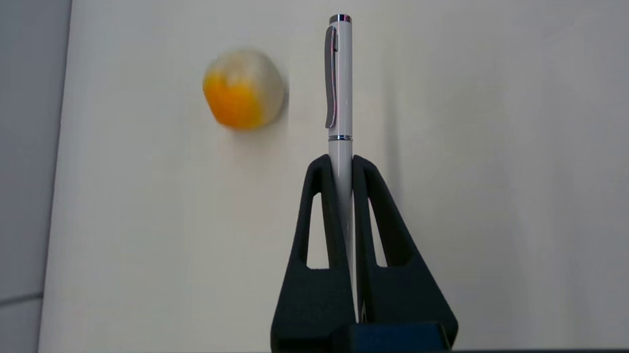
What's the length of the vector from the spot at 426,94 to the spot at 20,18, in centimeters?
37.8 cm
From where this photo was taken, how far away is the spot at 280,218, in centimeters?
26.1 cm
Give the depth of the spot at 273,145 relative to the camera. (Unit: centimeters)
27.1 cm
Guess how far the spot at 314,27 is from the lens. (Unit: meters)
0.276 m
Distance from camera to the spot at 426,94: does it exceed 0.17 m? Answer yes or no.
yes
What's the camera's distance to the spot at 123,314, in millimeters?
288 mm
